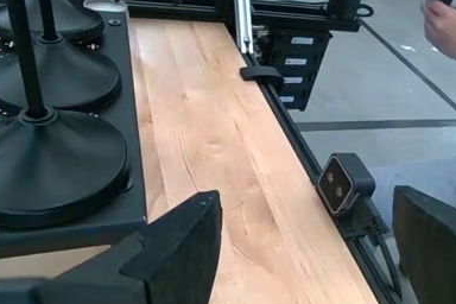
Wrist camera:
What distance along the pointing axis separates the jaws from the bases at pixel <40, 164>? Roughly 1.7 in.
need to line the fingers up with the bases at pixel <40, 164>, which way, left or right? Left.
